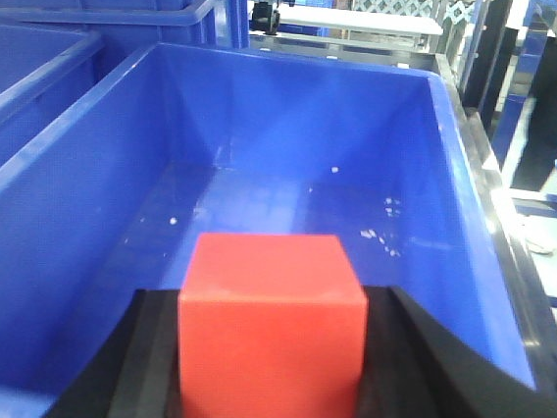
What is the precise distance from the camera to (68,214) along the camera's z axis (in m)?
0.422

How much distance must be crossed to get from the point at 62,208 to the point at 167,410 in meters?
0.375

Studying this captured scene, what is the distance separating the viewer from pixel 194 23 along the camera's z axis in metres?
0.574

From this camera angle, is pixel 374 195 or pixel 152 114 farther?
pixel 374 195

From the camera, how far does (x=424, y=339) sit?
0.089m

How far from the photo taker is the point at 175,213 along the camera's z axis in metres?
0.578

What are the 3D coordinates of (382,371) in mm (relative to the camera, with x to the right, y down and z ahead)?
(18, 28, 86)

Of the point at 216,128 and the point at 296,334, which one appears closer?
the point at 296,334

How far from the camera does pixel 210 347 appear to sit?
8.9 centimetres

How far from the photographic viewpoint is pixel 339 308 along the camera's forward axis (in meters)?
0.088

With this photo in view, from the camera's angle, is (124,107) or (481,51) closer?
(124,107)

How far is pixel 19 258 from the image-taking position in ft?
1.201

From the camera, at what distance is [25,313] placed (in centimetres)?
38.4

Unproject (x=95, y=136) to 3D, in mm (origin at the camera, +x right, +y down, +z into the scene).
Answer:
(-172, -68, 454)

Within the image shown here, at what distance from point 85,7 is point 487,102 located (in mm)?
694

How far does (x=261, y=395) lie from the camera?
9.4 cm

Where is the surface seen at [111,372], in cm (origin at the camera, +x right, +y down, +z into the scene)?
(-2.8, 2.7, 8.3)

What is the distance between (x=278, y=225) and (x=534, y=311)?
275mm

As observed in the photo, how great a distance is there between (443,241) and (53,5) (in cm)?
51.4

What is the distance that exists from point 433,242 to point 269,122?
0.279 metres

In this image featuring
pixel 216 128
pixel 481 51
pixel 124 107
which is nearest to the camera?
pixel 124 107

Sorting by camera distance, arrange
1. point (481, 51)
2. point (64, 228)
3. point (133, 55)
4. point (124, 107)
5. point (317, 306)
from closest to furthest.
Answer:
point (317, 306)
point (64, 228)
point (124, 107)
point (133, 55)
point (481, 51)

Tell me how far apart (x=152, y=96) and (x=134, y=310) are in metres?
0.512
